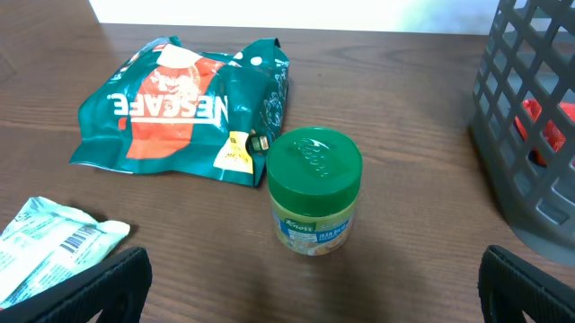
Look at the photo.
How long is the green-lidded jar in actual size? 0.099 m
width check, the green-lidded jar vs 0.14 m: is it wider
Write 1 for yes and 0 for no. 0
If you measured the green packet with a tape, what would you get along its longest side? 0.199 m
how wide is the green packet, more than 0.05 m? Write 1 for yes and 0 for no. 1
